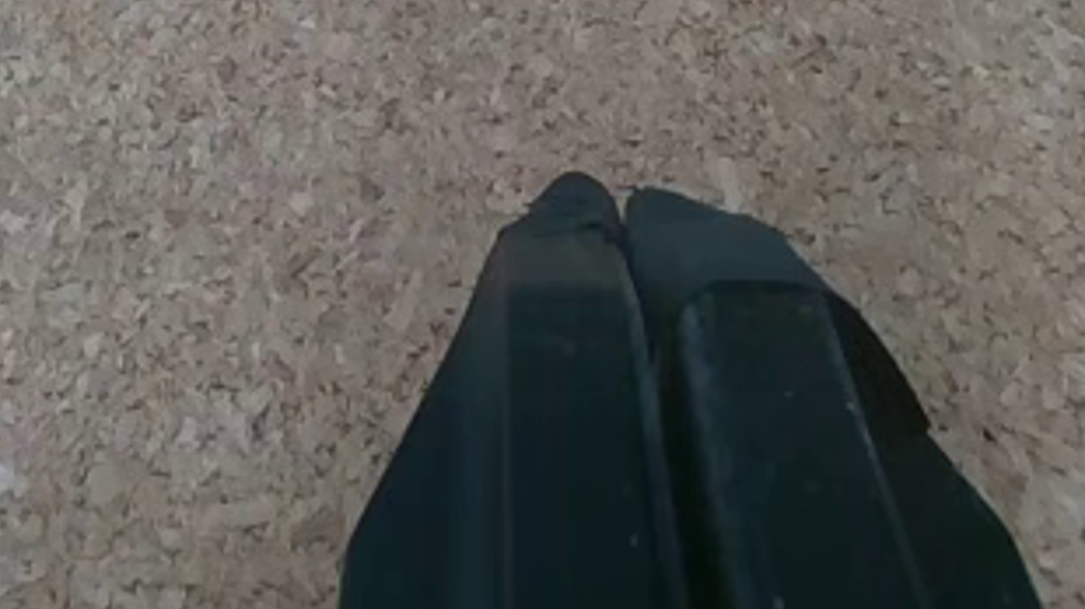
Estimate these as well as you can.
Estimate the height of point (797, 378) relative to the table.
0.03 m
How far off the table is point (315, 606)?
0.00 m
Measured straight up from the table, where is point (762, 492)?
0.03 m
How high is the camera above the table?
0.09 m
